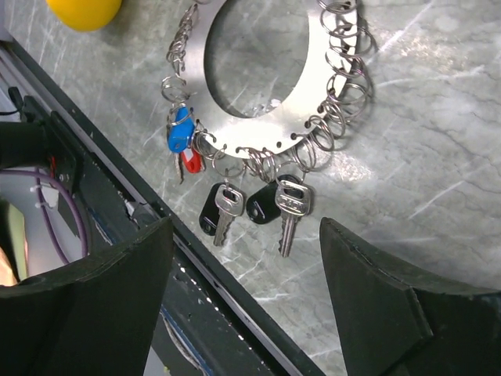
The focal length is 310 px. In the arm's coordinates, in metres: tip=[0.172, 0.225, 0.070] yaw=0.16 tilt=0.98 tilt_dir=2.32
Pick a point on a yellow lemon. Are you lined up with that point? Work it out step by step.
Yellow lemon: at (82, 15)
Going straight down, the gripper lands at: (306, 208)
Gap right in the image ≈ -0.209 m
Gap up in the image ≈ 0.157 m
Image right, in the arm's axes = (cos(yaw), sin(yaw)) = (cos(0.16), sin(0.16)) = (0.987, 0.159)
Image up, in the arm's axes = (-sin(yaw), cos(yaw)) = (-0.159, 0.987)
Move = gap right * image right + gap up * image up = -0.209 * (0.987, 0.159) + 0.157 * (-0.159, 0.987) = (-0.231, 0.122) m
Target = tip + move = (0.172, 0.225) + (-0.231, 0.122) = (-0.059, 0.347) m
Distance to move = sqrt((-0.231)^2 + 0.122^2) = 0.261 m
Lined up (within 0.02 m)? 0.261 >= 0.02, so no
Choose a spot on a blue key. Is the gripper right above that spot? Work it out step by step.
Blue key: at (182, 133)
Going straight down, the gripper lands at: (306, 208)
Gap right in the image ≈ -0.102 m
Gap up in the image ≈ 0.049 m
Image right, in the arm's axes = (cos(yaw), sin(yaw)) = (cos(0.16), sin(0.16)) = (0.987, 0.159)
Image up, in the arm's axes = (-sin(yaw), cos(yaw)) = (-0.159, 0.987)
Move = gap right * image right + gap up * image up = -0.102 * (0.987, 0.159) + 0.049 * (-0.159, 0.987) = (-0.108, 0.032) m
Target = tip + move = (0.172, 0.225) + (-0.108, 0.032) = (0.064, 0.257) m
Distance to move = sqrt((-0.108)^2 + 0.032^2) = 0.113 m
Lined up (within 0.02 m)? 0.113 >= 0.02, so no
